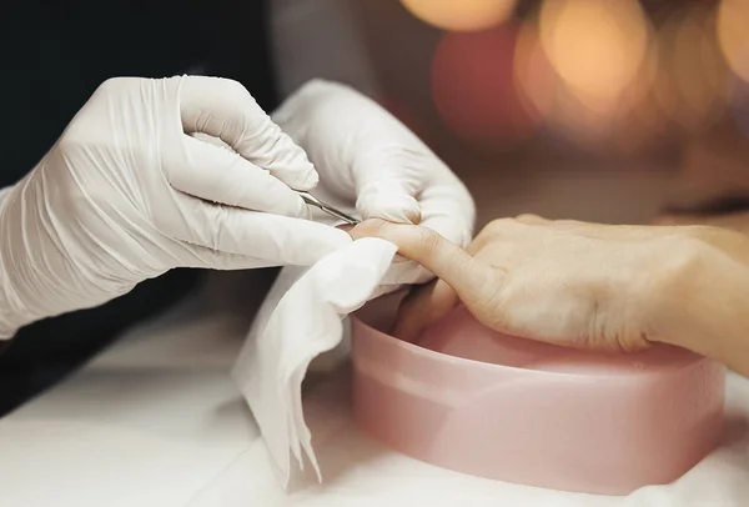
Identify the one closer to the camera: the white tissue or the white latex glove at (x=376, y=165). -> The white tissue
In the actual world, the pink bowl at (x=534, y=406) is how far from the metal cuticle tool at (x=327, y=207)? -> 0.149 meters
What would the pink bowl measure tip to tip? -> 0.172 meters
